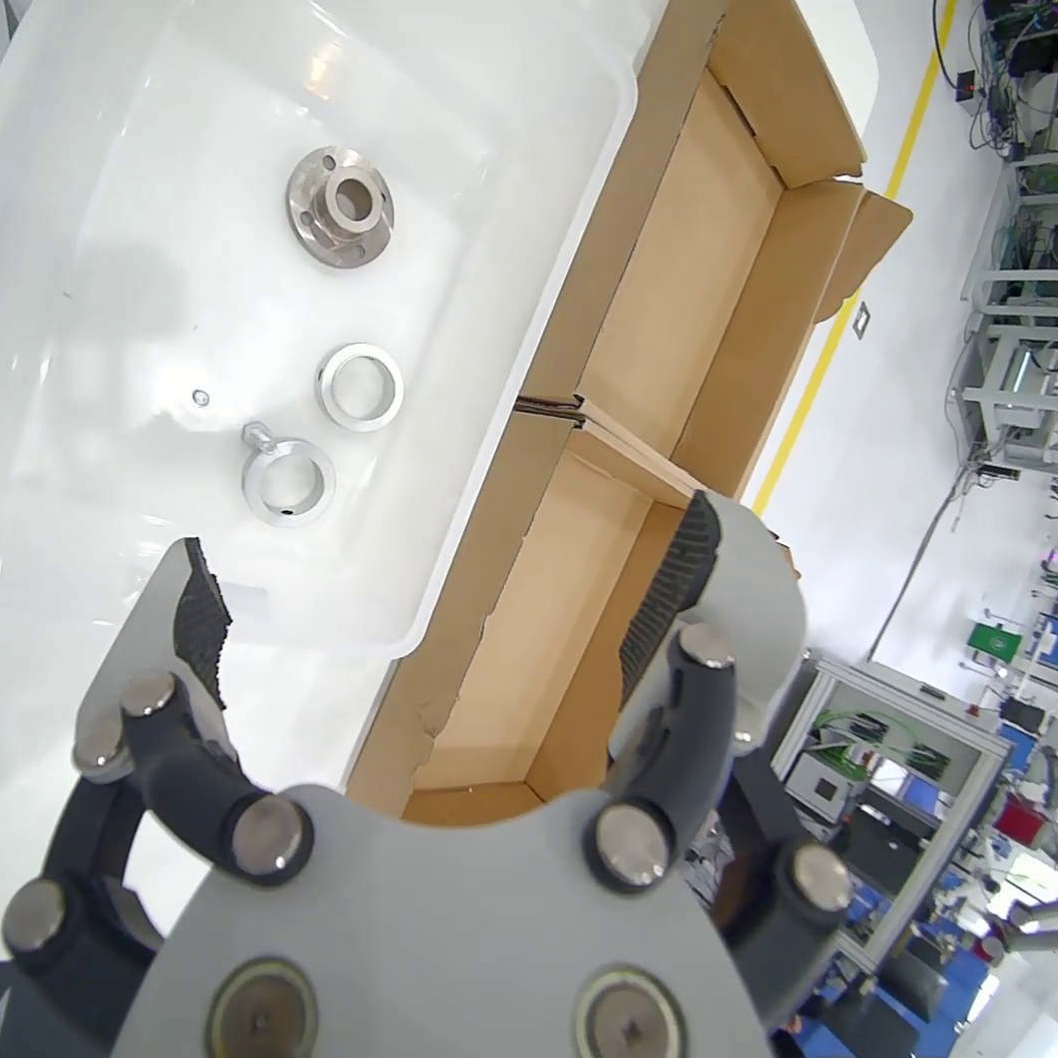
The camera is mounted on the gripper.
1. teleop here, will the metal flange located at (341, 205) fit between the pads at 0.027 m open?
no
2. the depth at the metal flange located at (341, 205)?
about 23.4 cm
